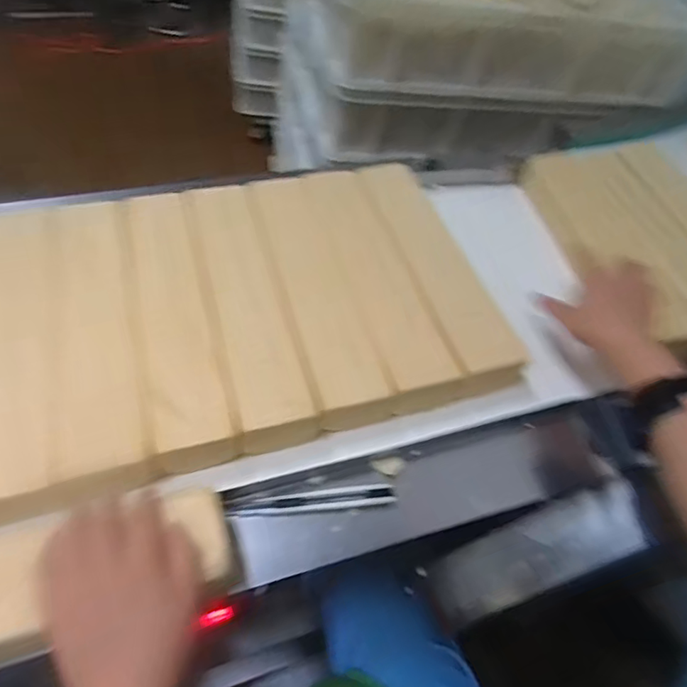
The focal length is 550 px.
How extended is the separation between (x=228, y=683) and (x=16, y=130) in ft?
5.260

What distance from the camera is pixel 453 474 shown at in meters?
0.551

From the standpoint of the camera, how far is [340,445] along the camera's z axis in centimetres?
56.0

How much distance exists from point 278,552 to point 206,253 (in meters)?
0.336

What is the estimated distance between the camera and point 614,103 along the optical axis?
0.979 metres

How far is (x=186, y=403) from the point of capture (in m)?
0.509

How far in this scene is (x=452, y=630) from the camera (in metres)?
0.664

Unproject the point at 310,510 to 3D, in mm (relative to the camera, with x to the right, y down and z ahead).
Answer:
(-30, 153, 510)

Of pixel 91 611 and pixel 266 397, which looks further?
pixel 266 397

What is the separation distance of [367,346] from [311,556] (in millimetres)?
210

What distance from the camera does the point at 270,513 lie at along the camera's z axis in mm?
504

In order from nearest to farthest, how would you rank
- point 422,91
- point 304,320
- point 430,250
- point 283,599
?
1. point 304,320
2. point 430,250
3. point 422,91
4. point 283,599

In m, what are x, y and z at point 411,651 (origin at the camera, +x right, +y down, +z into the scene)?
(0.084, 0.377, 0.681)

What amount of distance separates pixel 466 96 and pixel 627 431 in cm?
61.2

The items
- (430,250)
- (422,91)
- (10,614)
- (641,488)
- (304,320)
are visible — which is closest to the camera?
(10,614)

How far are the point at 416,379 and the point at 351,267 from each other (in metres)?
0.164

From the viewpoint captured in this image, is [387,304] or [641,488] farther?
[387,304]

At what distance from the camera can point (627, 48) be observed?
90.4 centimetres

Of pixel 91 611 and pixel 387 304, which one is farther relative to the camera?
pixel 387 304

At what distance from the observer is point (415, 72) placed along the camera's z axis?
81.5 centimetres

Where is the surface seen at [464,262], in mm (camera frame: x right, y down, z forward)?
(142, -95, 637)

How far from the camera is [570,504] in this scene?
24.64 inches

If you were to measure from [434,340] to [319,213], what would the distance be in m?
0.230
